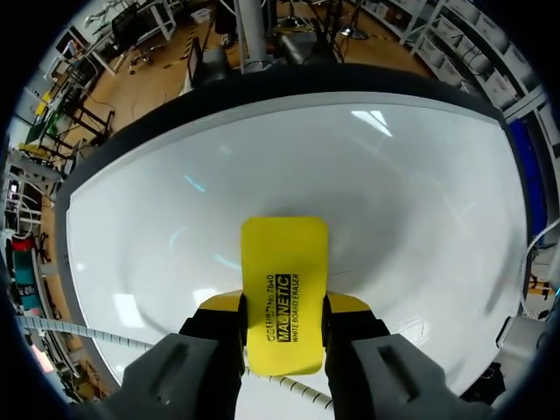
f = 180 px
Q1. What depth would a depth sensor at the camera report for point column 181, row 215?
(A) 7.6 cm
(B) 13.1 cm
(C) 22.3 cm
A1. B

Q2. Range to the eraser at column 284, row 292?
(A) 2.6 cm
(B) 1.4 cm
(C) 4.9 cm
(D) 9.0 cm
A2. D

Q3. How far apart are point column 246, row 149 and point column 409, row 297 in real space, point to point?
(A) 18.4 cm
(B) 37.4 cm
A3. A

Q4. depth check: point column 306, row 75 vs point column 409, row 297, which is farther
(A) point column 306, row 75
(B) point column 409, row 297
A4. A

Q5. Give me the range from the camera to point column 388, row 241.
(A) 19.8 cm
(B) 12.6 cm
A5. B

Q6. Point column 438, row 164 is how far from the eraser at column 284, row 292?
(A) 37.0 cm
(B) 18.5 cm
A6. B

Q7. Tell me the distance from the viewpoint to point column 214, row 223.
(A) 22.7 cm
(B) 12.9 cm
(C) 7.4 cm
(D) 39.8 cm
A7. B

